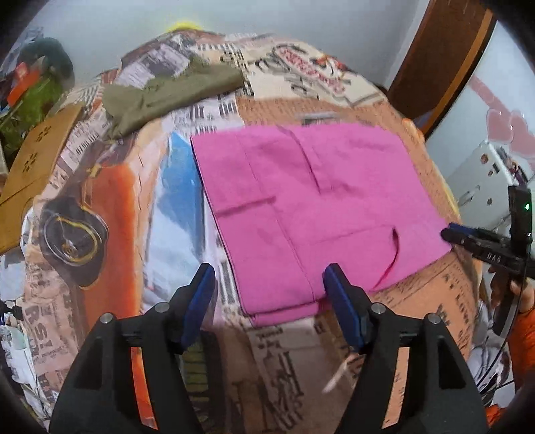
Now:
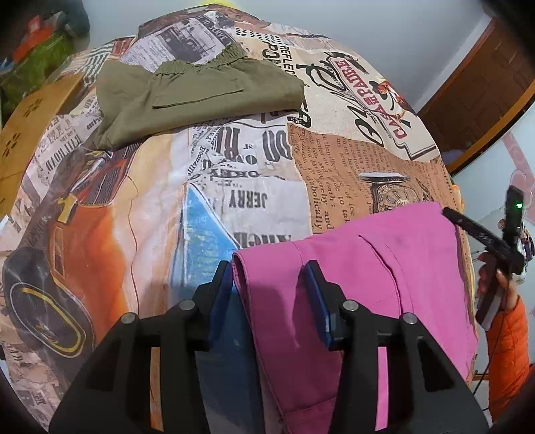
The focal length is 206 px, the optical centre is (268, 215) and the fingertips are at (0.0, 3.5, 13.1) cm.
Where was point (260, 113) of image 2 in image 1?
[216, 94]
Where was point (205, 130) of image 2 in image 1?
[181, 110]
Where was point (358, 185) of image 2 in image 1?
[292, 123]
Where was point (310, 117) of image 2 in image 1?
[253, 90]
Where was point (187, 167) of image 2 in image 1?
[172, 128]
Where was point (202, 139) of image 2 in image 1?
[180, 114]
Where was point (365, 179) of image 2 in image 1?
[299, 119]
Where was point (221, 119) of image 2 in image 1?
[191, 104]
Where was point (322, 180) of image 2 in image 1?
[263, 123]
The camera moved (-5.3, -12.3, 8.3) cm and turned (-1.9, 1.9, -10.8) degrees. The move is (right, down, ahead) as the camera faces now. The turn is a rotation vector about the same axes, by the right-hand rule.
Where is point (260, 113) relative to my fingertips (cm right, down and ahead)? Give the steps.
In image 1: (216, 94)
Lens distortion: too large to triangulate
Depth by eye ≈ 22.9 cm
Right of the camera ≈ -1.0 cm
Down from the camera ≈ -12.5 cm
Offset = (right, down, depth) − fingertips = (-1.0, -12.5, 22.9) − (0.0, 3.5, 13.1) = (-1.0, -16.0, 9.8) cm
Is that point where the fingertips would close? no
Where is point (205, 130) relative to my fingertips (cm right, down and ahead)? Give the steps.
In image 1: (181, 110)
Lens distortion: too large to triangulate
Depth by eye ≈ 20.8 cm
Right of the camera ≈ -7.1 cm
Down from the camera ≈ -9.5 cm
Offset = (right, down, depth) − fingertips = (-7.1, -9.5, 20.8) − (0.0, 3.5, 13.1) = (-7.1, -13.0, 7.7) cm
Is that point where the fingertips would close? no
